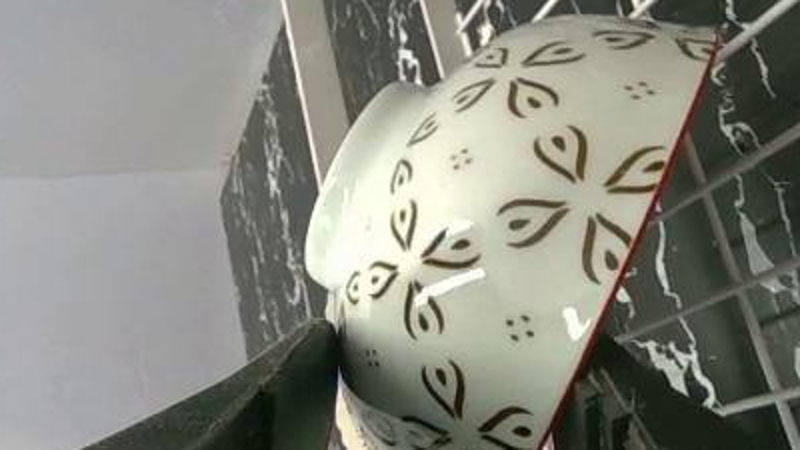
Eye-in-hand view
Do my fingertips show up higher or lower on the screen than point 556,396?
higher
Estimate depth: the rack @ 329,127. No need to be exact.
around 25 cm
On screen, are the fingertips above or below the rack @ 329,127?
below
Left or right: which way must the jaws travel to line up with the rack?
left
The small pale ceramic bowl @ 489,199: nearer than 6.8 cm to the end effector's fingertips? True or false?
true
